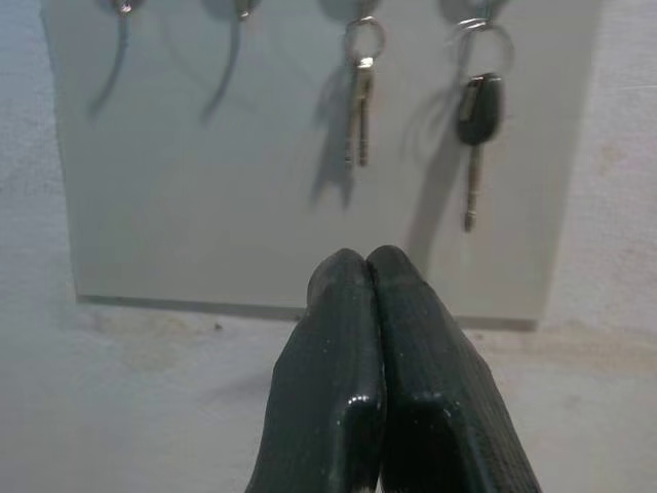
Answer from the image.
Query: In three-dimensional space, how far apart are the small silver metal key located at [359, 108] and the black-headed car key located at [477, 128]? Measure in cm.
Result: roughly 6 cm
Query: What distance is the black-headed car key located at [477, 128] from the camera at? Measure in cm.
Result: 20 cm or so.
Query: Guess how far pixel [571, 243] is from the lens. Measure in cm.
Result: That's 23 cm.
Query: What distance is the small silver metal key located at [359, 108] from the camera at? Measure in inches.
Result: That's 8 in.
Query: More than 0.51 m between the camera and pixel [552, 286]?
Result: no
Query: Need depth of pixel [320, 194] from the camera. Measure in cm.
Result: Around 22 cm.
